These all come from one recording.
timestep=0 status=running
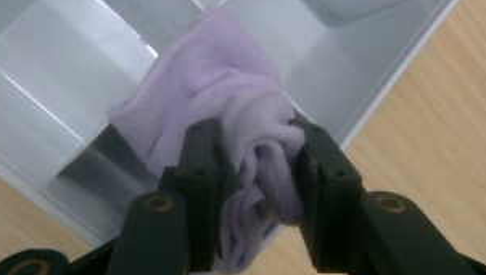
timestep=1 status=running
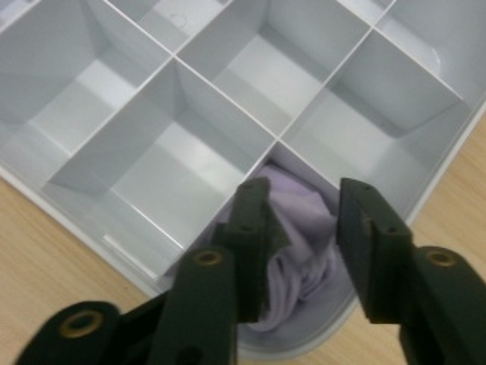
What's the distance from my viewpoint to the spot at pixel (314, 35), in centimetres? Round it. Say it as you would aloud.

Twenty centimetres

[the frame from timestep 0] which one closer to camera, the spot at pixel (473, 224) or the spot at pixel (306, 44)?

The spot at pixel (306, 44)

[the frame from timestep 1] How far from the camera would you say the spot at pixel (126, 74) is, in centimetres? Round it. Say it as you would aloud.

Twenty-one centimetres

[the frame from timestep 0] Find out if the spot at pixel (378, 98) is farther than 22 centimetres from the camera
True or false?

False

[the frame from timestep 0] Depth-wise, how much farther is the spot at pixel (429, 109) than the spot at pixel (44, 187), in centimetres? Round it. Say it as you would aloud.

Fourteen centimetres

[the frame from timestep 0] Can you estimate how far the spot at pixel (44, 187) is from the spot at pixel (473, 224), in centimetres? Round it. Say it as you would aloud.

Twenty-eight centimetres

